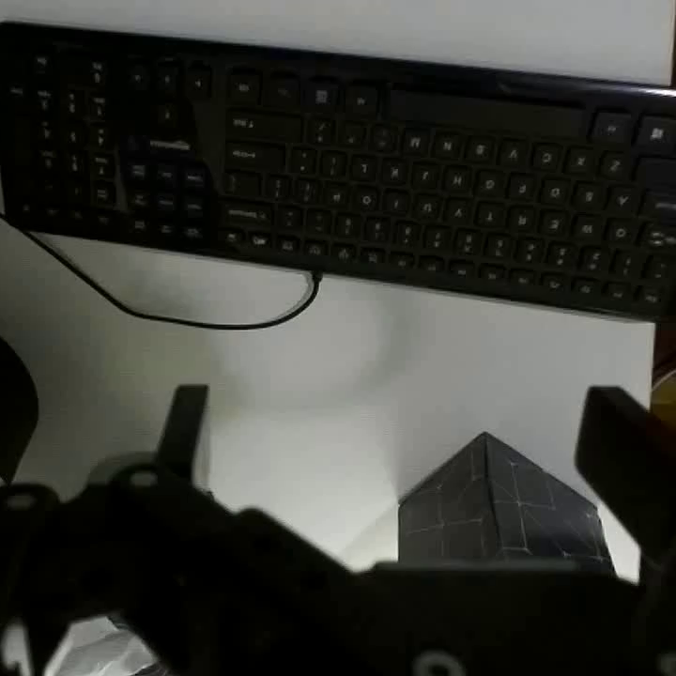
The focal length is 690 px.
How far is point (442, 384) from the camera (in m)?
0.512
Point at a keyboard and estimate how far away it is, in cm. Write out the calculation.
Pixel: (349, 175)
Opposite edges: (341, 274), (366, 57)
Apparent span = √((366 - 341)² + (274 - 57)²) = 218 px
Physical span ≈ 13.6 cm
Depth = focal length × physical span / apparent span = 690 × 13.6 / 218 = 43.0 cm
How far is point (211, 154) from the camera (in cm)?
44.8
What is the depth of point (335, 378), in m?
0.530
